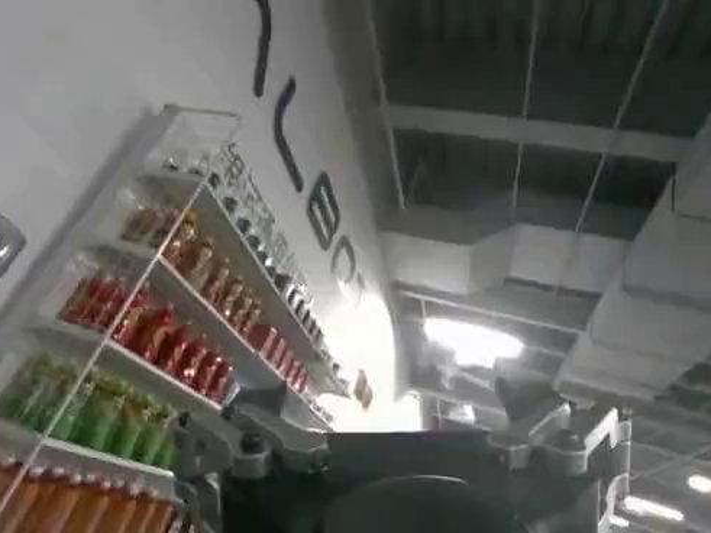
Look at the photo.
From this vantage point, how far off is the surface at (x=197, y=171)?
1.76 meters
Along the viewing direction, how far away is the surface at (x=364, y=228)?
4.55 meters
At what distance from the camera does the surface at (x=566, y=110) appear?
3.66 meters
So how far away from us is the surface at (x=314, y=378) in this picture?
3.85 meters
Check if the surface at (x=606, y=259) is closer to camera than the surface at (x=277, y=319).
no
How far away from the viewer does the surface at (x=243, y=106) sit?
2.48 meters
